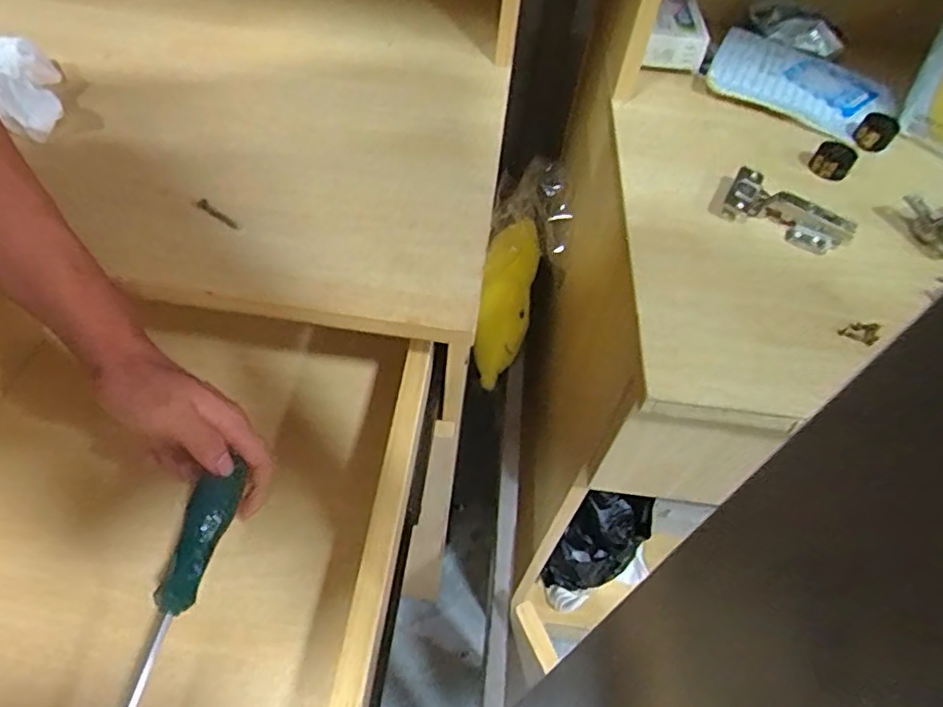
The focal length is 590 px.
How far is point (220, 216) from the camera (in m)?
0.420
